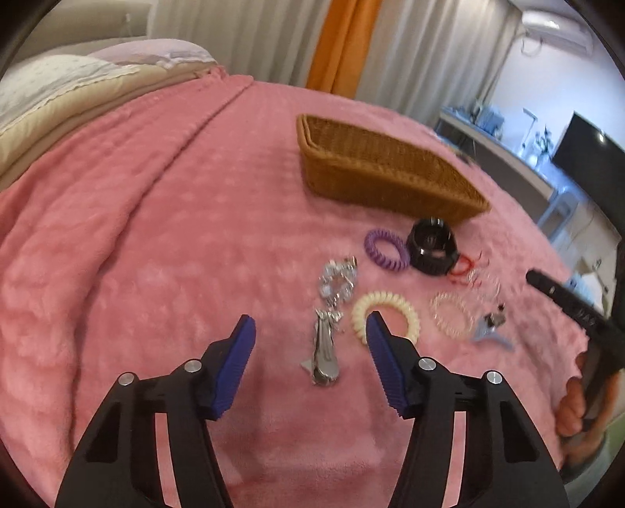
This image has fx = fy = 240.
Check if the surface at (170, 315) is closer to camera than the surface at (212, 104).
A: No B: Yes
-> B
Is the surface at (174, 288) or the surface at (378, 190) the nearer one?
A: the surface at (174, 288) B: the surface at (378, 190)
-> A
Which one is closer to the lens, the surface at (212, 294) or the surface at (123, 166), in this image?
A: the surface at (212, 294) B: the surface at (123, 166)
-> A
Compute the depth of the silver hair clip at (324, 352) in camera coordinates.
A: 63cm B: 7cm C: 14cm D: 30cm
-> C
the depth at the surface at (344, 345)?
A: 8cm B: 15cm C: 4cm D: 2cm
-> B
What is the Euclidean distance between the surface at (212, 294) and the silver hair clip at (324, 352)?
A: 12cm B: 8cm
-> B
